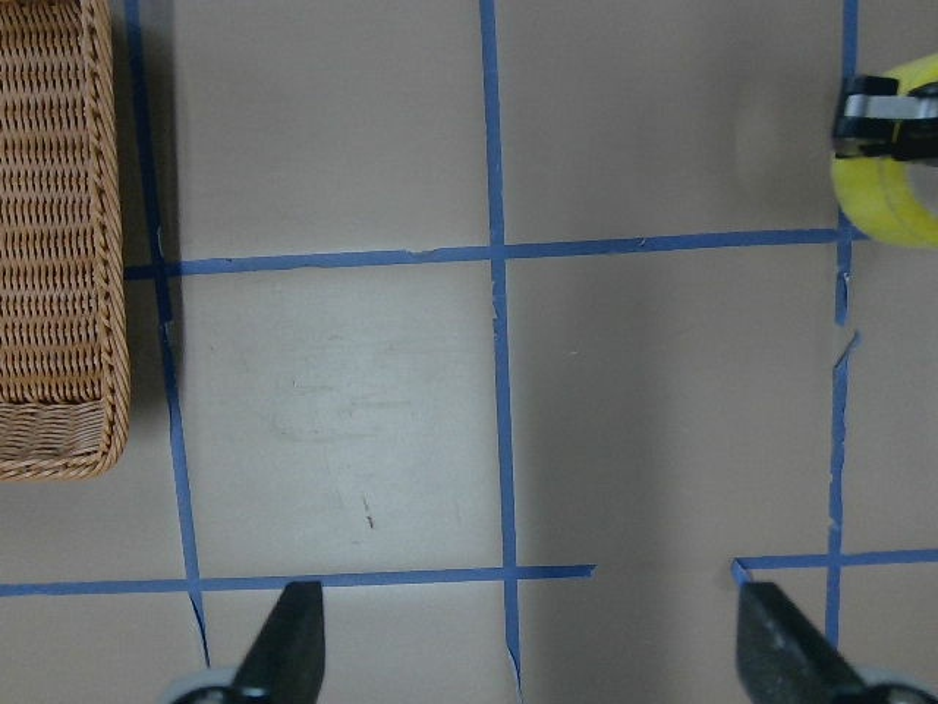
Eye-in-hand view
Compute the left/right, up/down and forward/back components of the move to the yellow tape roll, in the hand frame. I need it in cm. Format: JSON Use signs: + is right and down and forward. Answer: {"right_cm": 21.4, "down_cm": -12.5, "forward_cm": 23.4}
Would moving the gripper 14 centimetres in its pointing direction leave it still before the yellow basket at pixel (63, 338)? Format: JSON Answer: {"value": true}
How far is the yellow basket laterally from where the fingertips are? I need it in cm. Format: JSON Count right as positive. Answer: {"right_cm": -29.9}
